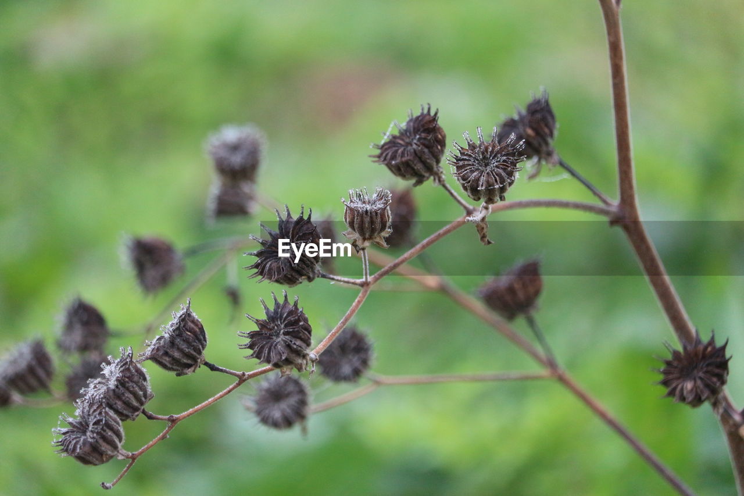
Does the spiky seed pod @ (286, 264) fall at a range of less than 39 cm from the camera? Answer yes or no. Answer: yes
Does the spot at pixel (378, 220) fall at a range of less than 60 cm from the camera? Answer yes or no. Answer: yes
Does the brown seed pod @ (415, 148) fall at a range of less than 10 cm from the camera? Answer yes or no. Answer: no
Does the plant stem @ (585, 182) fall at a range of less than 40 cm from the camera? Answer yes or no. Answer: yes
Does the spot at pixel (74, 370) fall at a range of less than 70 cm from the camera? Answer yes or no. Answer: yes
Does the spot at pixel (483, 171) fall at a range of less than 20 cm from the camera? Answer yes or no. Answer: no
